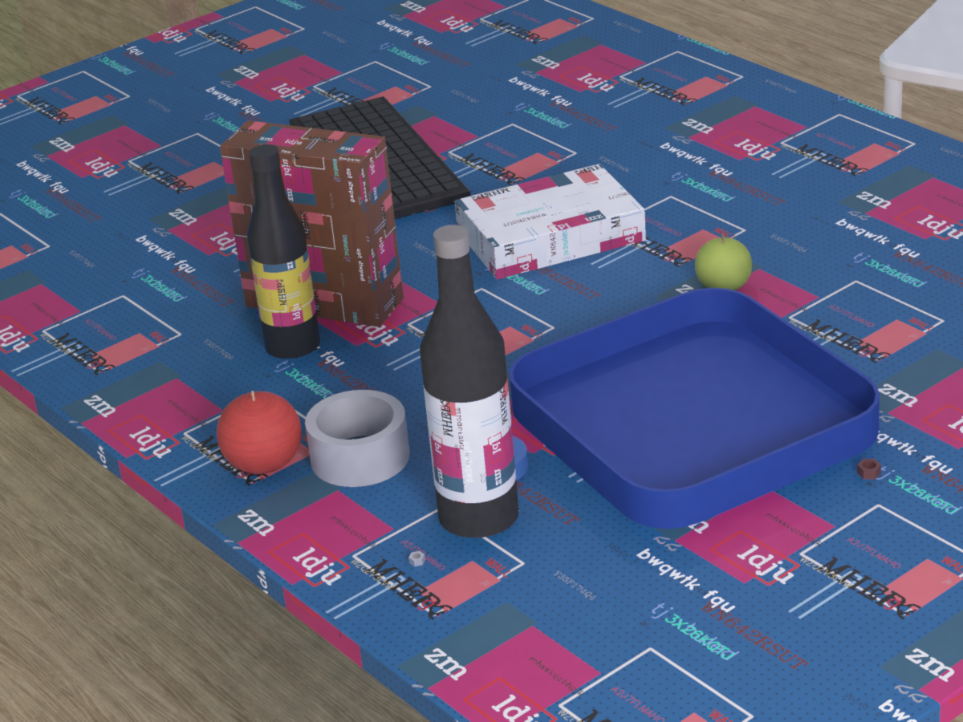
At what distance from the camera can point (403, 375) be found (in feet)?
7.33

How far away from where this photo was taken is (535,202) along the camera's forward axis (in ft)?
8.02

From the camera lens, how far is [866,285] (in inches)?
91.11

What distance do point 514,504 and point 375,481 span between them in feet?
0.51

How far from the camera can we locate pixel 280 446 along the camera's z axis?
206.6 centimetres

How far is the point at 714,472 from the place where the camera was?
204.0 cm

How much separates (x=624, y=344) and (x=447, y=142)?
0.55 meters

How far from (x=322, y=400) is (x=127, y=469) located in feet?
0.68

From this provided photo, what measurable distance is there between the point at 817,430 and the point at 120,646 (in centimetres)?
129.6

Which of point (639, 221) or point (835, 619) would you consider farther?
point (639, 221)

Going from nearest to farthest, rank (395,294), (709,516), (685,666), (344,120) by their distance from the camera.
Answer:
(685,666), (709,516), (395,294), (344,120)

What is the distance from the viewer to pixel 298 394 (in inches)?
87.42

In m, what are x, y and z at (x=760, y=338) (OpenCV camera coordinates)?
(0.290, -0.023, 2.234)

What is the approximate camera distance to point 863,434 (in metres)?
2.04

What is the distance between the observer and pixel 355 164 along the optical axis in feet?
7.28

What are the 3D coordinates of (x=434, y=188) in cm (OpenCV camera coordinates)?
(-5.6, -20.5, 254.8)

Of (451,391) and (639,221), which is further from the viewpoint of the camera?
(639,221)
